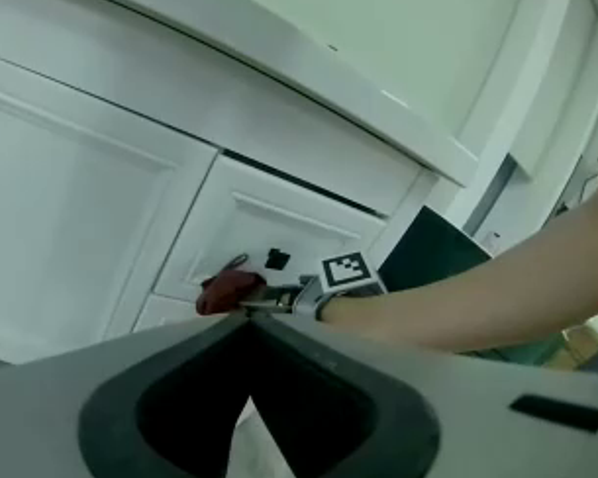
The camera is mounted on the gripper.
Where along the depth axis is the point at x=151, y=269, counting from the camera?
The estimated depth of the point at x=151, y=269 from the camera is 36.5 cm.
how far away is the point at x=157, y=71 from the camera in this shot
The camera depth at the point at x=157, y=71 is 23.3 cm.
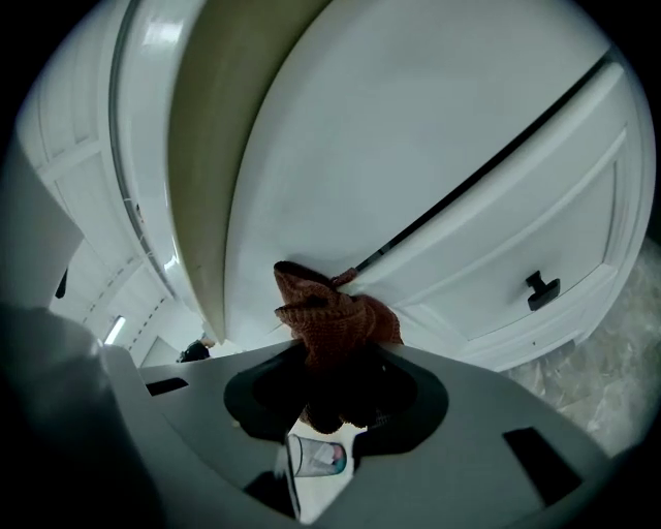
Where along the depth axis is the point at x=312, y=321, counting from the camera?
The estimated depth of the point at x=312, y=321 from the camera is 8.2 cm.
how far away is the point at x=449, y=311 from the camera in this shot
The camera depth at the point at x=449, y=311 is 10.2 cm.
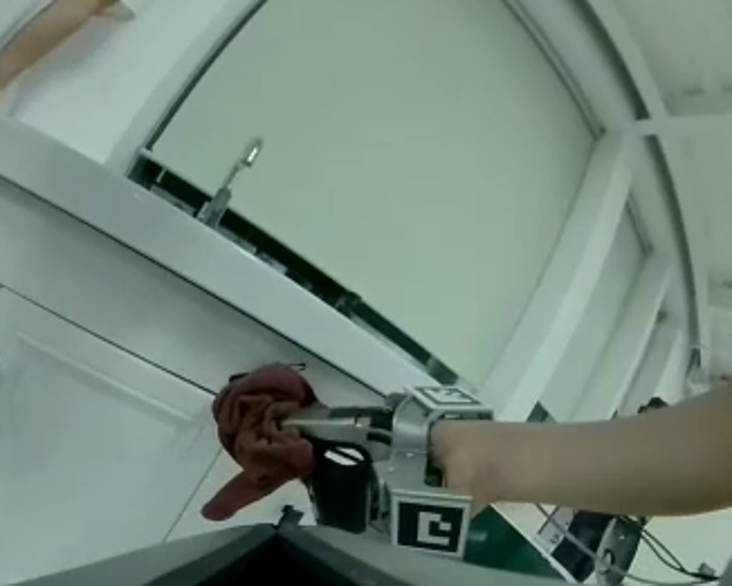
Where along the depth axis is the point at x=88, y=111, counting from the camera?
The estimated depth of the point at x=88, y=111 from the camera is 56.4 cm.
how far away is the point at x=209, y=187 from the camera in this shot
The camera depth at the point at x=209, y=187 is 86.5 cm.
